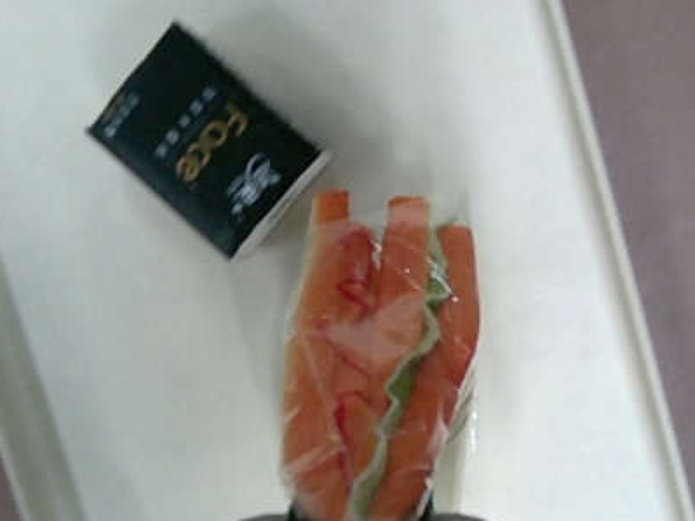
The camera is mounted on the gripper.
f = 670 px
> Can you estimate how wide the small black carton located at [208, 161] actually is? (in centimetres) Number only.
5.1
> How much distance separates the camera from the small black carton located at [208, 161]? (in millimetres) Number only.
242
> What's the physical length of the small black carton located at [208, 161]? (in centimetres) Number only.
7.4
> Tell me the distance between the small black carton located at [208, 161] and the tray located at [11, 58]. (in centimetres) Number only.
10.8
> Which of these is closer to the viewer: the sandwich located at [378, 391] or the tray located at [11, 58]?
sandwich
